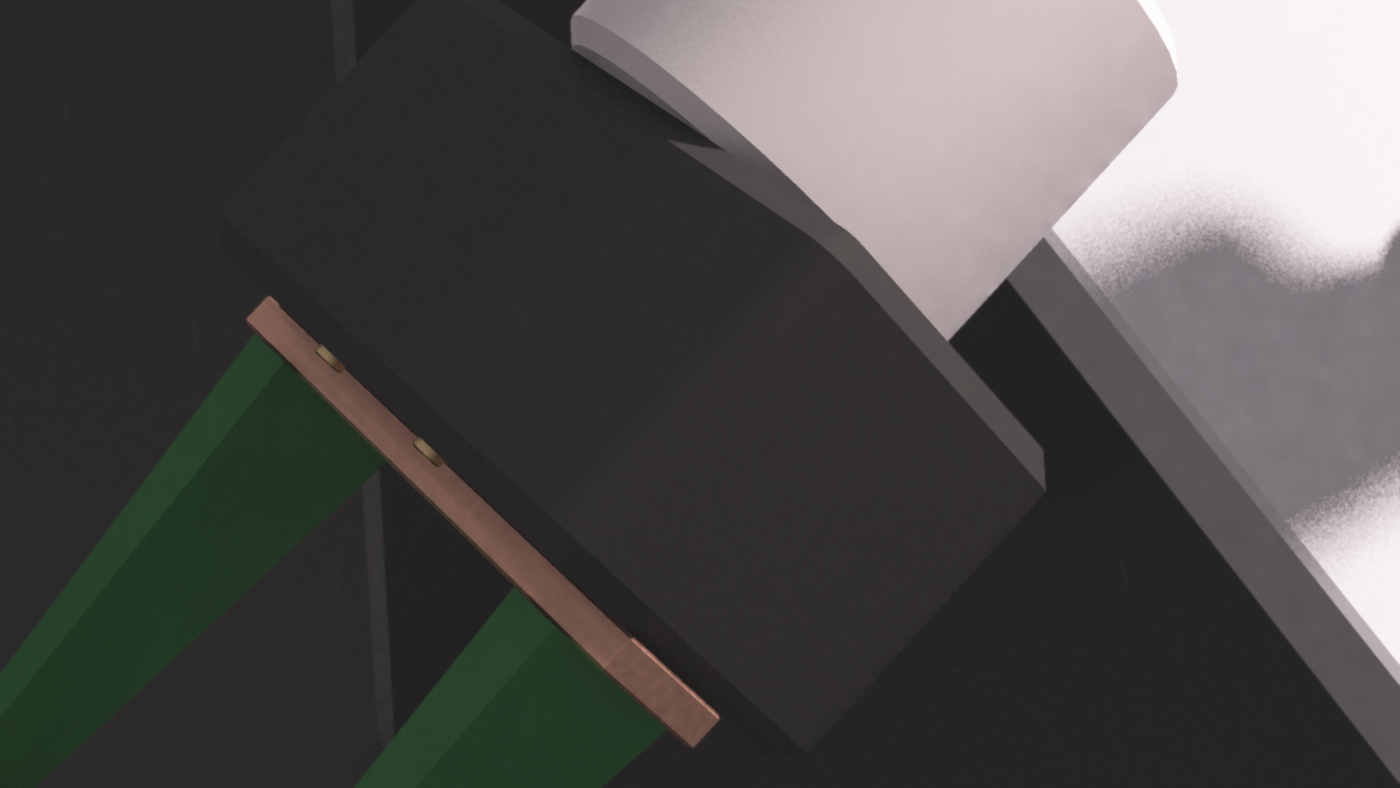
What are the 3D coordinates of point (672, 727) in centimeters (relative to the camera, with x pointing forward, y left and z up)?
(41.9, 0.4, -4.4)

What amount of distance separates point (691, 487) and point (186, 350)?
1.338m

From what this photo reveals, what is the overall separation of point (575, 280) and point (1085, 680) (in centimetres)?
121.3

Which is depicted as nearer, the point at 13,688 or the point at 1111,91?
the point at 1111,91

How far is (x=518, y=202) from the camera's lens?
0.446 m

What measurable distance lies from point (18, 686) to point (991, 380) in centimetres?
111.8

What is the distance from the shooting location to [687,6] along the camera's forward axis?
0.440 metres

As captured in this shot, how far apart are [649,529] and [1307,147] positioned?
0.396 metres

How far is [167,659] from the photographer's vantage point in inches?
19.59

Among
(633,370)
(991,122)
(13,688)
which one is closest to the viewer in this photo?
(633,370)

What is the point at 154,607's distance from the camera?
493 mm

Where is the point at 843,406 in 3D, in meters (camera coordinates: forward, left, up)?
(0.412, -0.018, -0.002)

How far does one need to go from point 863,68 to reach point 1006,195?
29mm

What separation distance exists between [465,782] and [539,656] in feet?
0.065

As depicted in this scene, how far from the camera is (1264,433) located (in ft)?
2.326

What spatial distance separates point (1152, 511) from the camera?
1.678 m

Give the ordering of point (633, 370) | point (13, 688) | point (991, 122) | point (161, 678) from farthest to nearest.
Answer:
point (161, 678) → point (13, 688) → point (991, 122) → point (633, 370)

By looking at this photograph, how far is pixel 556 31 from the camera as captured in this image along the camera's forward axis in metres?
1.211

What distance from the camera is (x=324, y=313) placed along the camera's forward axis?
45.9 cm

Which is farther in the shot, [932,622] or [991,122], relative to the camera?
[932,622]

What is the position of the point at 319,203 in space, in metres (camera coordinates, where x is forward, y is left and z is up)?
(0.476, 0.057, 0.028)

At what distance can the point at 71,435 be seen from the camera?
5.498 ft

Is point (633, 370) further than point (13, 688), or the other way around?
point (13, 688)
